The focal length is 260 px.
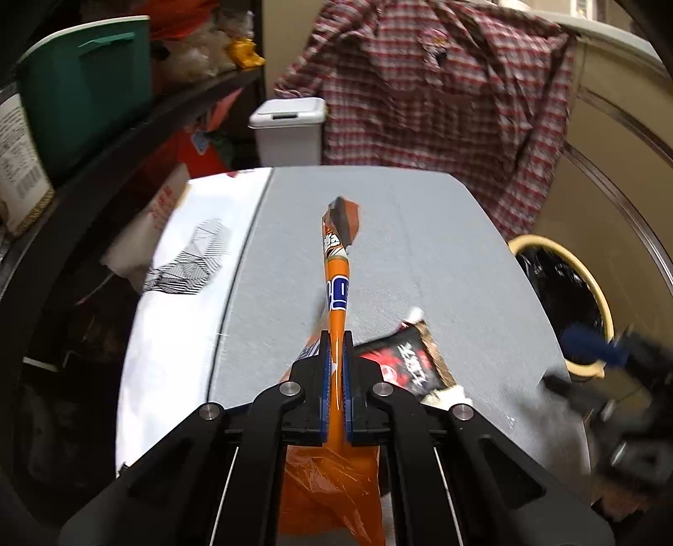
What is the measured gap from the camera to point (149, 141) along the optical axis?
0.709 feet

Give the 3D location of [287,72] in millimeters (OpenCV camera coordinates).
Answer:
(-152, -613, 604)

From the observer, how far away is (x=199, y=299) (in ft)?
0.780

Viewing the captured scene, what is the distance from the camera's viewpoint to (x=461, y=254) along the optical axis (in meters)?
0.300

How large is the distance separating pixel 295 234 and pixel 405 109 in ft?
2.204

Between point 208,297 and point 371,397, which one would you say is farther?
point 208,297

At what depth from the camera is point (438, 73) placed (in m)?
0.559

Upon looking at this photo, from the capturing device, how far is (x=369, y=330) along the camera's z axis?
231 mm

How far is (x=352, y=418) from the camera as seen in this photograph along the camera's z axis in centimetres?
6.9

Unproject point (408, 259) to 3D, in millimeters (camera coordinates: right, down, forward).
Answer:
(82, -16, 290)

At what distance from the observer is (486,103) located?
514 mm

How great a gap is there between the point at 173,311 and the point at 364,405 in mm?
234

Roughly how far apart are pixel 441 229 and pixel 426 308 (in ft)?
0.440

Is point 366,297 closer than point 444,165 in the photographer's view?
Yes

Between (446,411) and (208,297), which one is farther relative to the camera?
(208,297)

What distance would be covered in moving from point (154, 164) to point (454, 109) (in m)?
0.786

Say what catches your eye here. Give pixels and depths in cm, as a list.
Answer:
- black-and-red snack packet (404,361): 19.7 cm
- hanging plaid shirt (442,97): 60.2 cm
- orange snack wrapper (337,269): 12.7 cm
- small white lidded bin (290,130): 56.8 cm
- grey counter (421,235): 31.7 cm
- white printed sheet (185,269): 26.0 cm

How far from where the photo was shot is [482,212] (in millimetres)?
365
